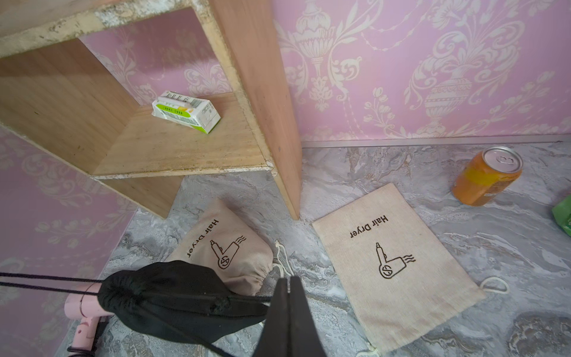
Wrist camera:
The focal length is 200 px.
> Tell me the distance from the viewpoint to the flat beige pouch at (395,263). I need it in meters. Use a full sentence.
The estimated depth of the flat beige pouch at (395,263) from the camera is 0.395 m.
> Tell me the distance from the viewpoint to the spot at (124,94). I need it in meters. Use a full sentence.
The estimated depth of the spot at (124,94) from the camera is 0.470 m.
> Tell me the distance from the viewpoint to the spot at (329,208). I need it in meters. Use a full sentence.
The estimated depth of the spot at (329,208) from the camera is 0.486 m.
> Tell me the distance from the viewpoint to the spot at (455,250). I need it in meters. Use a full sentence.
The estimated depth of the spot at (455,250) from the camera is 0.386 m.
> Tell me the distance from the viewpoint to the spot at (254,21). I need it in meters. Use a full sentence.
The estimated depth of the spot at (254,21) from the camera is 0.245 m.
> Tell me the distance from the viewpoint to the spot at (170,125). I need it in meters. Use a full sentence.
The estimated depth of the spot at (170,125) from the camera is 0.432 m.
